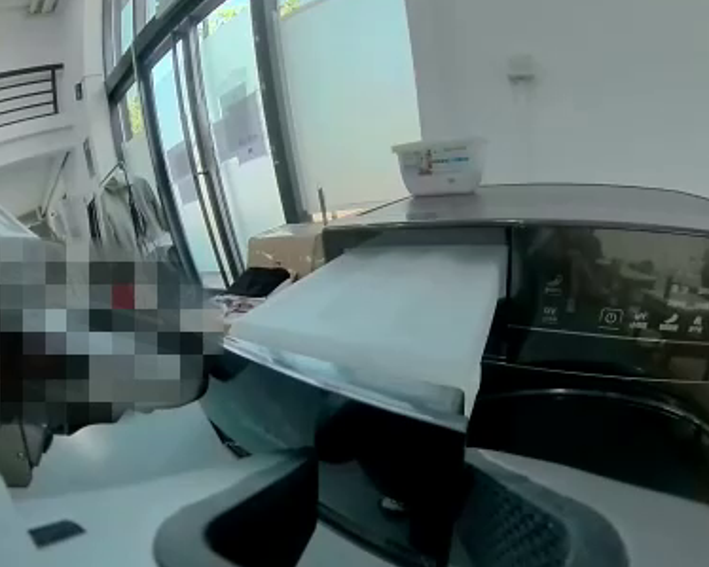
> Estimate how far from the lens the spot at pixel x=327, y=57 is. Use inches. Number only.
51.8
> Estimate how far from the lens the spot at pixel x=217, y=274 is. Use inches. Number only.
98.8
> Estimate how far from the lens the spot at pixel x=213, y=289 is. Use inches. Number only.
103.1
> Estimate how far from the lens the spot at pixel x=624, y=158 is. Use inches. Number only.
25.8
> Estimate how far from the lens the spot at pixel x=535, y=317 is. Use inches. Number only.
8.3
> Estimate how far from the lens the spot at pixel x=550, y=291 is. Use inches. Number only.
7.8
